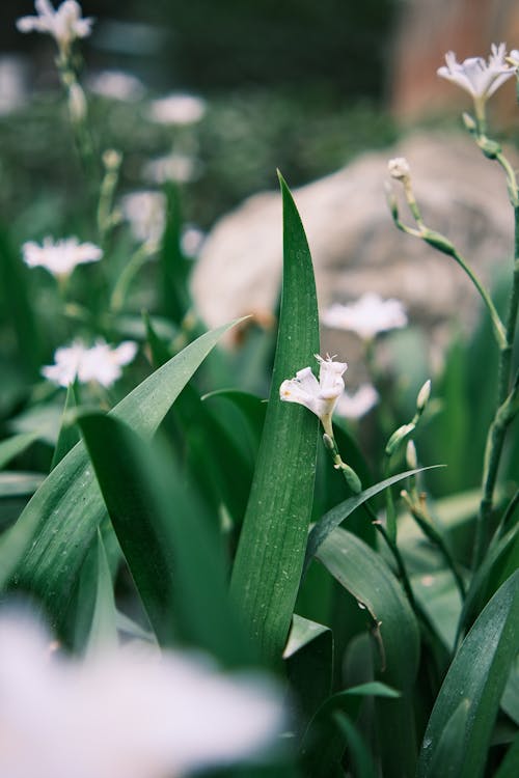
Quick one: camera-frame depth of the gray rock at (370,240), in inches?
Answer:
48.6 in
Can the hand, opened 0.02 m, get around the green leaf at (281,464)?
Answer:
nope
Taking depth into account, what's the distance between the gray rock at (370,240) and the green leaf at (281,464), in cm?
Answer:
62.4 cm
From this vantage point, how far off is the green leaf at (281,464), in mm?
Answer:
652 mm
